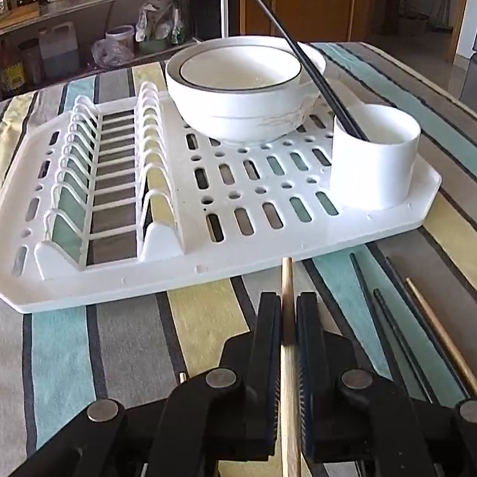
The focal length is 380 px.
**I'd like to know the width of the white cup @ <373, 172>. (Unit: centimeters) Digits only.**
6.2

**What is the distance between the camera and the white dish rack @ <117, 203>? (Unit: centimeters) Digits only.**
29.8

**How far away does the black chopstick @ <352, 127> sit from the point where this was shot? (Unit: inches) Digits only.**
11.6

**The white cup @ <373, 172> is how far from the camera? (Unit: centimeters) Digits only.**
27.7

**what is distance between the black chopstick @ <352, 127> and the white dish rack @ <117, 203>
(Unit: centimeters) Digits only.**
20.3

